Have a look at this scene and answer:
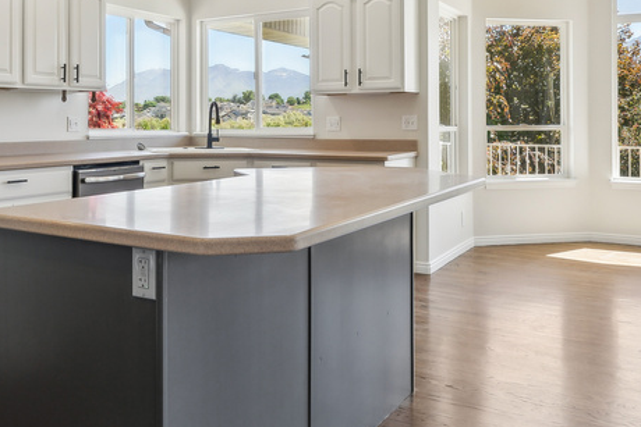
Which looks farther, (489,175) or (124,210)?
(489,175)

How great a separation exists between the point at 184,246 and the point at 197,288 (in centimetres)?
25

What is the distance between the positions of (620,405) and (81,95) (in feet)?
12.6

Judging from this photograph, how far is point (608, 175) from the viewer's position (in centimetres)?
641

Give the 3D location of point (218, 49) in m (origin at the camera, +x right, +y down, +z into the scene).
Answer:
(-0.94, -1.49, 5.82)

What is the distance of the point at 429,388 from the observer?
10.1 ft

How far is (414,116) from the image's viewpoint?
16.6 ft

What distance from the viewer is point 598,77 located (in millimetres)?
6285

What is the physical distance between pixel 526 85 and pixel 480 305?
9.18 ft

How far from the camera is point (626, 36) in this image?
620cm

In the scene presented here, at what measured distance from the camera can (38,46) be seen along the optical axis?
12.9 feet

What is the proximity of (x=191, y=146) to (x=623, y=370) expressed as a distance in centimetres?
380

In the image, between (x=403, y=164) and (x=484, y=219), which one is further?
(x=484, y=219)

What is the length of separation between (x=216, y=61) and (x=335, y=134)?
134cm

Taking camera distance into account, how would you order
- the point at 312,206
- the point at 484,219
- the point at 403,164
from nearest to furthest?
the point at 312,206 → the point at 403,164 → the point at 484,219

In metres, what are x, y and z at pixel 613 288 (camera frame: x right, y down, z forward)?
(1.92, 0.47, 4.82)

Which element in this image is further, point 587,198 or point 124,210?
point 587,198

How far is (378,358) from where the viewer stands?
103 inches

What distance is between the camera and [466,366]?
10.9 feet

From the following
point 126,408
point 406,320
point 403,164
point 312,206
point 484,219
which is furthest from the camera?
point 484,219

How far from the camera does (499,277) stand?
506 cm

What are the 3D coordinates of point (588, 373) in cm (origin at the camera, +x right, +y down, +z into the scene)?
(118, 70, 329)

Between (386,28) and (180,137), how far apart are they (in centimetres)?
213
